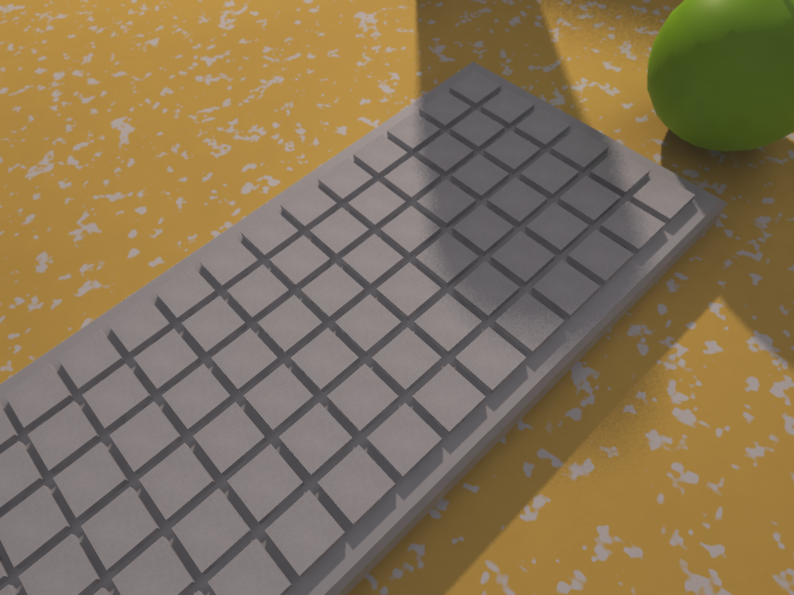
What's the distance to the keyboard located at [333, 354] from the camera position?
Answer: about 191 millimeters
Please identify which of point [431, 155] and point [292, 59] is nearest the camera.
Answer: point [431, 155]
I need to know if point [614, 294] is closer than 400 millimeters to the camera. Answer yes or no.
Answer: yes
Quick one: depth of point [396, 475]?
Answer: about 171 millimeters
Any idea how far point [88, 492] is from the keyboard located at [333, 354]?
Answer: about 82 millimeters
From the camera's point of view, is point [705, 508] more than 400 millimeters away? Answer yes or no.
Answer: no
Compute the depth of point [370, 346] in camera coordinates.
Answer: about 192 millimeters
